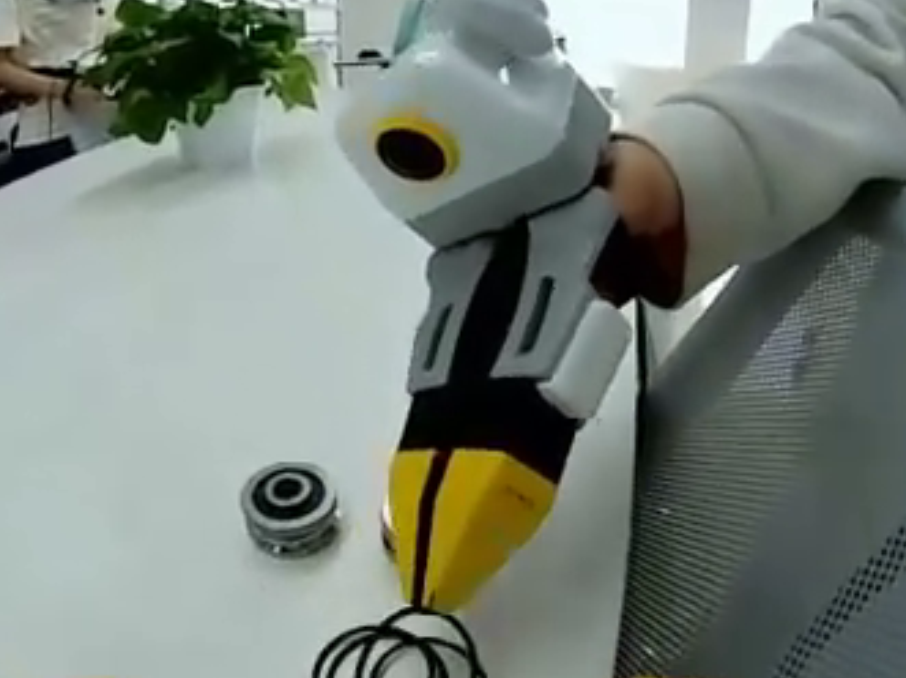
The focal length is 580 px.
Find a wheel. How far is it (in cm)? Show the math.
Position in the image: (288, 504)
Edges: (242, 509), (338, 509)
Span in the image = 338 - 242 = 96 px
Physical span: about 4.1 cm
Depth = focal length * physical span / span in the image = 580 * 4.1 / 96 = 24.8 cm
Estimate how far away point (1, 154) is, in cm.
168.4
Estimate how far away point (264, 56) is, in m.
0.679
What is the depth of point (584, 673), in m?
0.196
